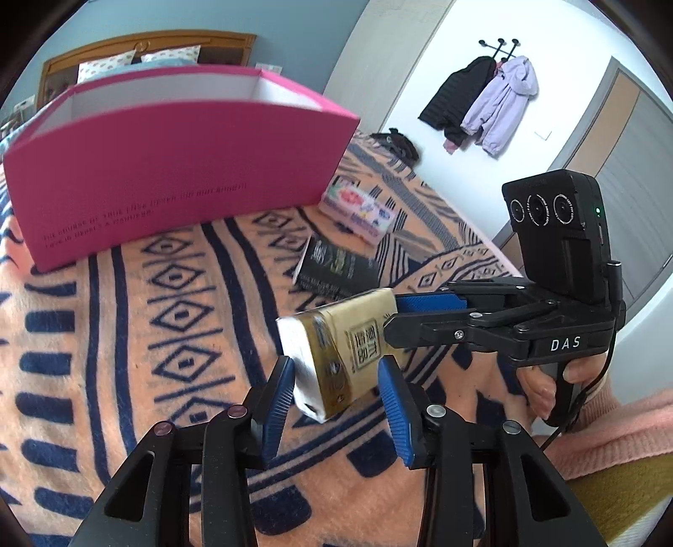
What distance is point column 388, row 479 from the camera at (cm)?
12 centimeters
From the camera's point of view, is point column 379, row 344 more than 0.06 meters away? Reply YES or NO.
YES
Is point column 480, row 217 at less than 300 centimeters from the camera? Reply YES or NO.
YES
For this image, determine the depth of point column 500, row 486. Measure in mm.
48 millimeters
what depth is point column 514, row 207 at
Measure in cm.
14 centimeters
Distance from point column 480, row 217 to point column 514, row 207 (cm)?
144 centimeters
